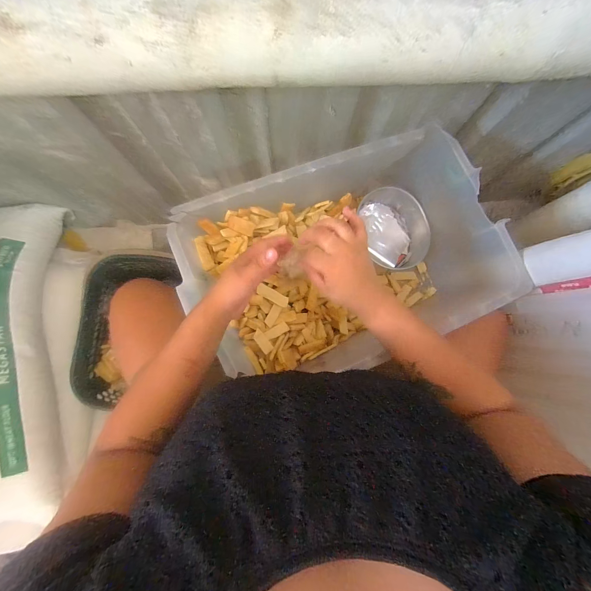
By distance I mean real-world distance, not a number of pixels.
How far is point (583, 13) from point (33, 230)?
963mm

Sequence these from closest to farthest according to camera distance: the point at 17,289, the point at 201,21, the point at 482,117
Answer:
1. the point at 201,21
2. the point at 482,117
3. the point at 17,289

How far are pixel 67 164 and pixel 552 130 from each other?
951mm

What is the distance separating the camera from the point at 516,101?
423 millimetres

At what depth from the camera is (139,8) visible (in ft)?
0.764

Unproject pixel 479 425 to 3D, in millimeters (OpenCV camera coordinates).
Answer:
(179, 127, 259)

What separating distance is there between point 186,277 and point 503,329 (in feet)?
1.728

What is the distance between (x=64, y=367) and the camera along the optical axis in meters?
0.659

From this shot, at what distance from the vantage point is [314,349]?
48.0 centimetres

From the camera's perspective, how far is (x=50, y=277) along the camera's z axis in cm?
65.4

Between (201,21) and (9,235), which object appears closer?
(201,21)

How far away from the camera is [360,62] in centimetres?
26.9

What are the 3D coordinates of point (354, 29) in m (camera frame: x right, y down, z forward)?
(0.055, -0.248, 0.248)

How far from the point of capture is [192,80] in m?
0.269

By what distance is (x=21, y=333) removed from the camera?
573mm

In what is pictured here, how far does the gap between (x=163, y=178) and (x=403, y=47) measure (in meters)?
0.519

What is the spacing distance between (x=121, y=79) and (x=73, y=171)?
0.387 m

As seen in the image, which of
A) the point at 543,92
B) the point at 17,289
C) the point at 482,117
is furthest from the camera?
the point at 17,289

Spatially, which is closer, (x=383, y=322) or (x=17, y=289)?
(x=383, y=322)

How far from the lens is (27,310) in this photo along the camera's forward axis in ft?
1.946

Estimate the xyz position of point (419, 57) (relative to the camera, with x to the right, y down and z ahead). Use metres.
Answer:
(0.123, -0.237, 0.264)

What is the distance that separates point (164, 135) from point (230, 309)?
0.345 meters

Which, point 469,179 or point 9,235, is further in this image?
point 9,235
